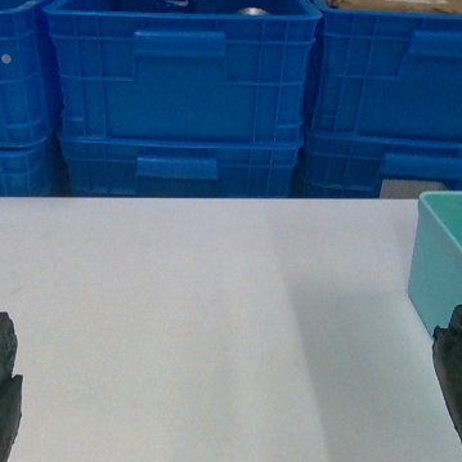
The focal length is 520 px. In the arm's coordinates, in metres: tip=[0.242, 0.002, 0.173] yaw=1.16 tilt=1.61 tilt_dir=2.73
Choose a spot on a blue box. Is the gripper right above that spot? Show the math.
Blue box: pixel (458, 254)
Going straight down, the gripper lands: below the image
Gap right in the image ≈ 0.188 m
Gap up in the image ≈ 0.230 m
Image right, in the arm's axes = (cos(yaw), sin(yaw)) = (cos(1.16), sin(1.16)) = (0.399, 0.917)
Image up, in the arm's axes = (-sin(yaw), cos(yaw)) = (-0.917, 0.399)
Move = gap right × image right + gap up × image up = 0.188 × (0.399, 0.917) + 0.230 × (-0.917, 0.399) = (-0.136, 0.264) m
New position = tip + move = (0.242, 0.002) + (-0.136, 0.264) = (0.106, 0.266) m
Distance to move = √((-0.136)² + 0.264²) = 0.297 m
Lined up (within 0.02 m)? 0.297 ≥ 0.02, so no
